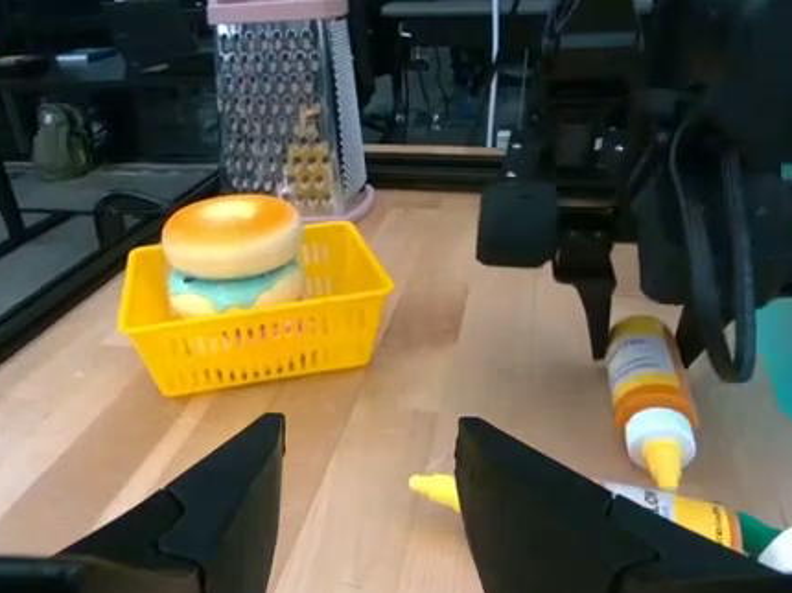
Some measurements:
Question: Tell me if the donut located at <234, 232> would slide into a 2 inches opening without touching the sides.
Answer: no

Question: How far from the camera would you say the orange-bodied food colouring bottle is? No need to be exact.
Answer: 11 inches

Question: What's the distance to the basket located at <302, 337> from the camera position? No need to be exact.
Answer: 13 inches

